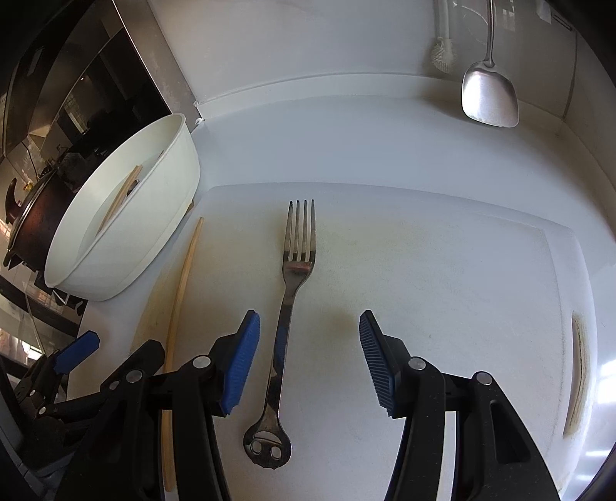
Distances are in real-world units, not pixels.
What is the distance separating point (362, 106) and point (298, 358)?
0.334 metres

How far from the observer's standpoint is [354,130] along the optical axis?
0.248 meters

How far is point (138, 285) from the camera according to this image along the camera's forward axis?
0.197 m

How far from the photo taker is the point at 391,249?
0.150 meters

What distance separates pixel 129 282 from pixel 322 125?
0.965ft

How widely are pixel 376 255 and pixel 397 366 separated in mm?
87

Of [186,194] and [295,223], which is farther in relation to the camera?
[186,194]

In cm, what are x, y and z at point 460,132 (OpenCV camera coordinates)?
(19.0, -16.4, 21.9)

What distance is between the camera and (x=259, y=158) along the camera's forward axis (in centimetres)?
25.4

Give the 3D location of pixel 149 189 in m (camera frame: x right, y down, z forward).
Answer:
(-0.140, -0.064, 0.165)

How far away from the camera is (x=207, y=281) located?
0.170 metres

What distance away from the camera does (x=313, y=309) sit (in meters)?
0.141

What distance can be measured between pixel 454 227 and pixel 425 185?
0.055 metres

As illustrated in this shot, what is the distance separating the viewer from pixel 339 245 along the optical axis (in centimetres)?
16.0

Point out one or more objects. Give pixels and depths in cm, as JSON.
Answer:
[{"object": "fork", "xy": [293, 293], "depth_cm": 14.6}, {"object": "cutting board", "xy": [443, 270], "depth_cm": 13.5}, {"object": "white desk", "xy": [347, 154], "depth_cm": 22.4}]

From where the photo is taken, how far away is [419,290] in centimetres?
13.3

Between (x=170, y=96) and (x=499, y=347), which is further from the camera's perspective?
(x=170, y=96)

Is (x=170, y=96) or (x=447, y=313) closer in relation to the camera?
(x=447, y=313)
